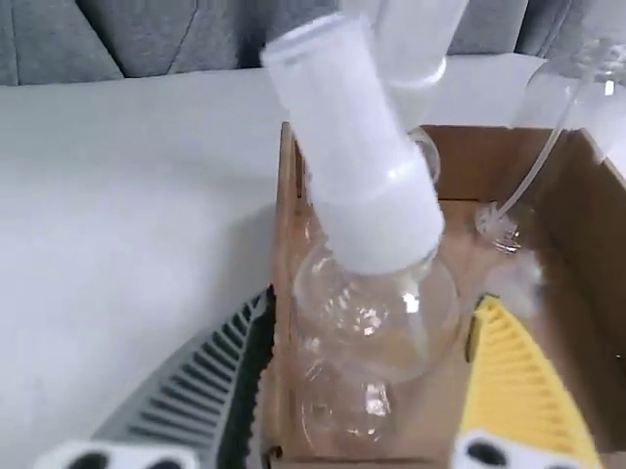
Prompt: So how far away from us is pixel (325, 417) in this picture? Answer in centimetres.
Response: About 18.9 centimetres.

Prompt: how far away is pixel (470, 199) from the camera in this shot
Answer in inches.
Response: About 11.1 inches.

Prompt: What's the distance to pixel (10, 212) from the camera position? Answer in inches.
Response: About 11.0 inches.

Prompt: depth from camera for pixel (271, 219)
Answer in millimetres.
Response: About 272 millimetres.

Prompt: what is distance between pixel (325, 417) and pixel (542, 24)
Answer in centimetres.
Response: About 38.9 centimetres.

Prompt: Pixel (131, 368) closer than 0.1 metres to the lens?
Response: No.

